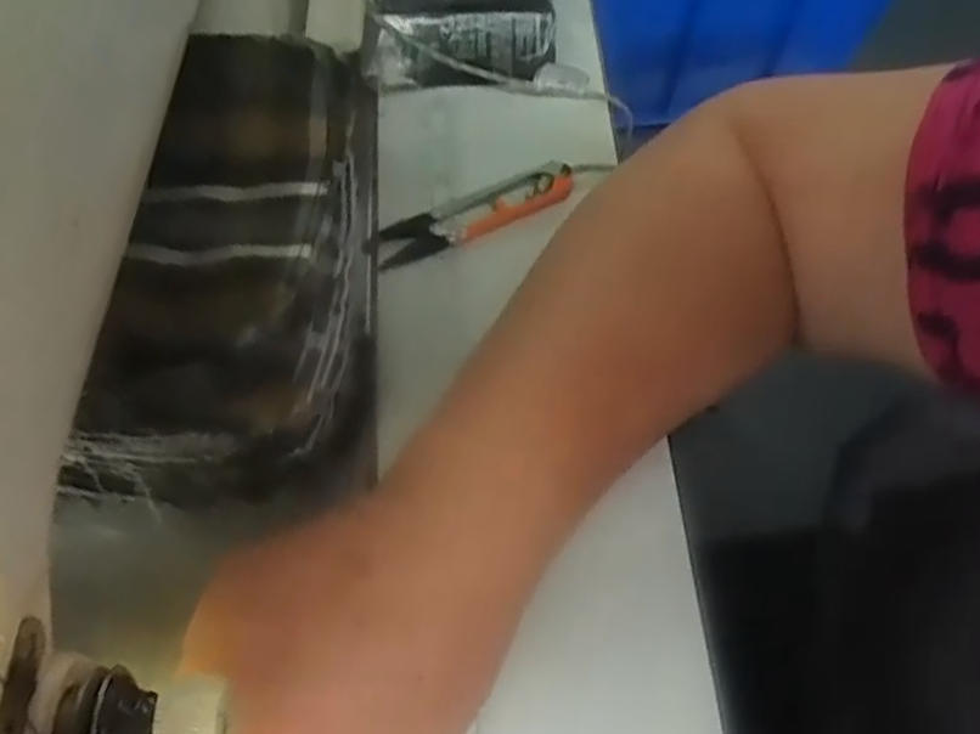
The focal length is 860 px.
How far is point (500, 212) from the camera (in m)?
0.391
